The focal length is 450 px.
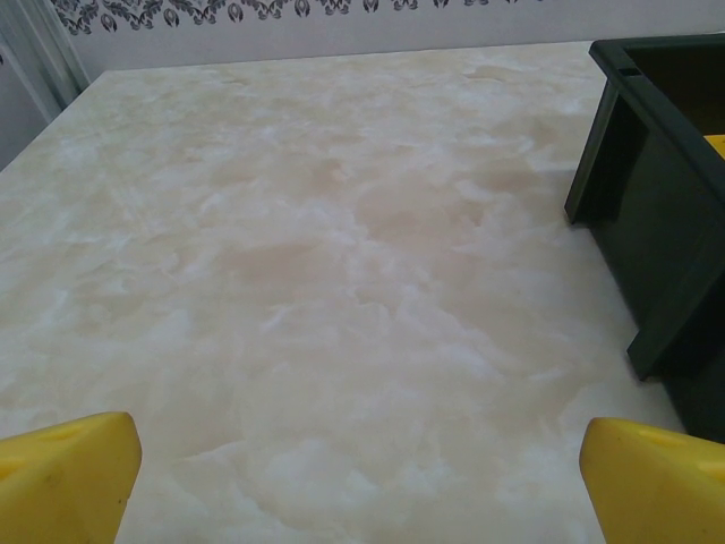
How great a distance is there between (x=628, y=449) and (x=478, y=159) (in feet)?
0.752

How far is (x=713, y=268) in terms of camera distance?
12.6 centimetres

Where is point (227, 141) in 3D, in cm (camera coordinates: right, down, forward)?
(-9.3, -9.8, 32.2)

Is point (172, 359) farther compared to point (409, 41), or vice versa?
point (409, 41)

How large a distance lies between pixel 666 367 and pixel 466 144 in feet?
0.602

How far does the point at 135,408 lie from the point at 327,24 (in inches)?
14.10

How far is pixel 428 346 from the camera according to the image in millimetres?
189

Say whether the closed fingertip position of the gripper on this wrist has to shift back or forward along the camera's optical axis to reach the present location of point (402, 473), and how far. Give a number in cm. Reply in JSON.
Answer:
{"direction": "forward", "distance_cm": 6.1}

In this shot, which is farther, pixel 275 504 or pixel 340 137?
pixel 340 137

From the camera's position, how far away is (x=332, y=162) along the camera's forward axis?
291 mm

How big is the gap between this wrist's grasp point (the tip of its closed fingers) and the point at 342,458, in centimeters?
7.3

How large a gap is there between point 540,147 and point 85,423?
28.5 cm

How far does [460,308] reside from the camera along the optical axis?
20.2 centimetres

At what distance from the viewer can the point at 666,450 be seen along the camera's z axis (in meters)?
0.074

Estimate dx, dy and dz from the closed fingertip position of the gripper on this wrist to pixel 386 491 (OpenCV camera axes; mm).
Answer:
(10, 39, 57)

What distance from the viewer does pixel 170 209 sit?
271 mm

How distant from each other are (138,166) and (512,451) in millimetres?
291

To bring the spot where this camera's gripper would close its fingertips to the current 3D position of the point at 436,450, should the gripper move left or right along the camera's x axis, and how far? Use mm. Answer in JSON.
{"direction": "right", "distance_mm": 28}

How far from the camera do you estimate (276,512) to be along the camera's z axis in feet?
0.490

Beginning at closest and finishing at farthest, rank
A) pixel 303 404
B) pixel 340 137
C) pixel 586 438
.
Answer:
1. pixel 586 438
2. pixel 303 404
3. pixel 340 137

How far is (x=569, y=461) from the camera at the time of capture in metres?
0.153

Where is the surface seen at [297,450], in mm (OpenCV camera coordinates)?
(-21, 64, 163)

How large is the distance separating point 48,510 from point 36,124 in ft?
1.494

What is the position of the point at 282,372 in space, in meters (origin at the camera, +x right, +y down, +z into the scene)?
(-0.030, 0.040, 0.186)

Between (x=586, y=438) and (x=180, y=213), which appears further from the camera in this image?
(x=180, y=213)

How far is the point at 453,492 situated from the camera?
149mm

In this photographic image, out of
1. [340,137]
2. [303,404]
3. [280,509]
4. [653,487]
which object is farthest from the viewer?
[340,137]
